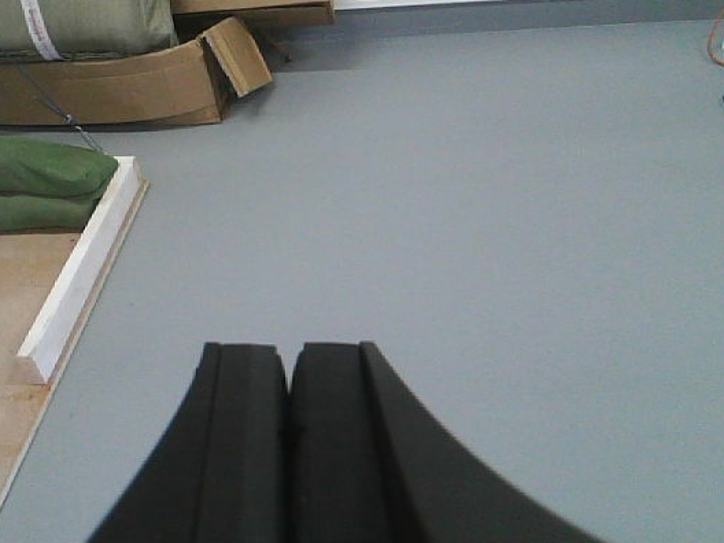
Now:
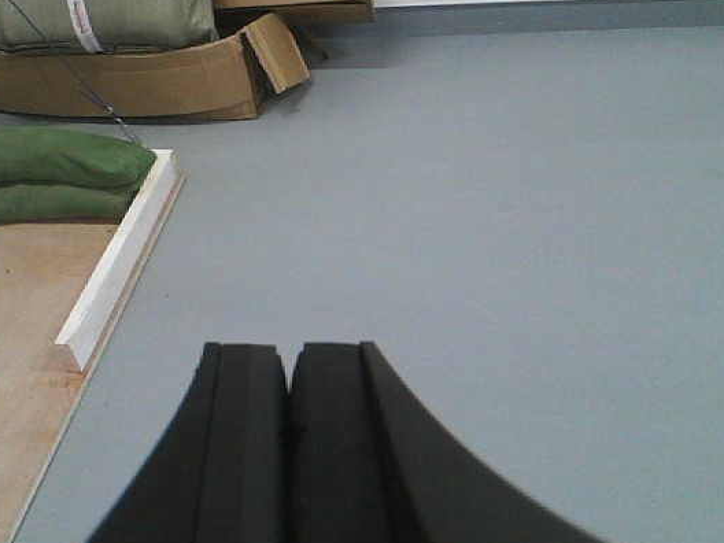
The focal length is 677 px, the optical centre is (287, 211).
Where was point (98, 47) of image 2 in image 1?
[55, 54]
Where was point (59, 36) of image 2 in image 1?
[15, 44]
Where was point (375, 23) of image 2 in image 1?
[335, 26]
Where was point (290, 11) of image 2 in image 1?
[249, 15]
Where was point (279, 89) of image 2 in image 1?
[241, 93]
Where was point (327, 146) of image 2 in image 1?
[290, 148]
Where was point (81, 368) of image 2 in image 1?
[45, 380]
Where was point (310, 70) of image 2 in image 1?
[272, 73]
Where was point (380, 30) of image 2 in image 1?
[341, 32]
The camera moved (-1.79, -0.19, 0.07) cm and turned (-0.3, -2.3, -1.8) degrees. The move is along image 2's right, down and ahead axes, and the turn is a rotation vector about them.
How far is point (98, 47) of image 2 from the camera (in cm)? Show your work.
Match in image 1: (55, 54)
Lens distortion: small
Corrected for the turn = (55, 54) rotated by (0.3, 2.3, 1.8) degrees = (90, 46)
Shift in x = 90 - 98 = -8 px, too small to triangulate
Estimated depth ≈ 189.3 cm
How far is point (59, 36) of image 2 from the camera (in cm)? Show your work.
Match in image 1: (15, 44)
Lens distortion: small
Corrected for the turn = (15, 44) rotated by (0.3, 2.3, 1.8) degrees = (51, 35)
Shift in x = 51 - 59 = -8 px, too small to triangulate
Estimated depth ≈ 187.0 cm
